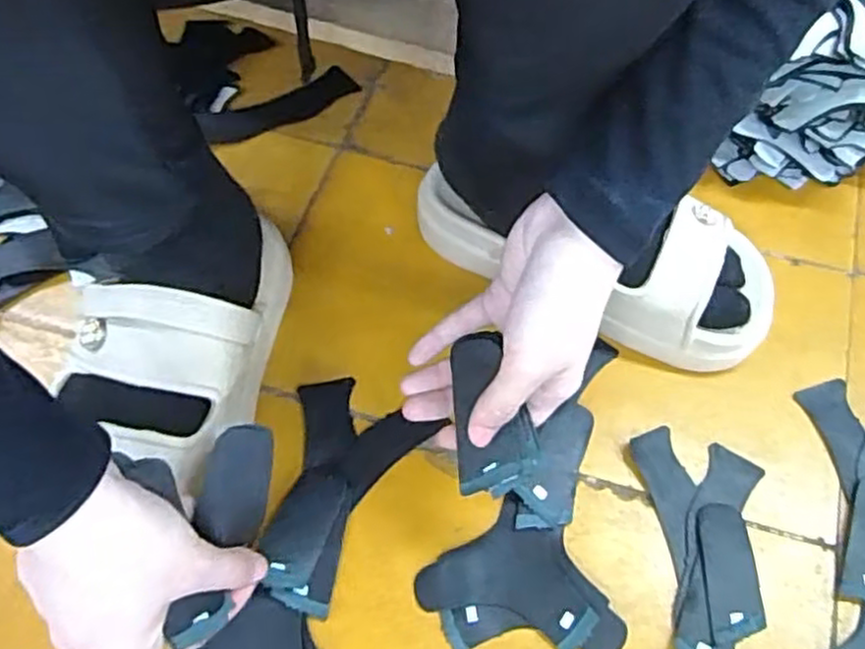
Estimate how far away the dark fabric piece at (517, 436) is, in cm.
37.4
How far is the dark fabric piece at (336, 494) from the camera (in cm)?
43.7
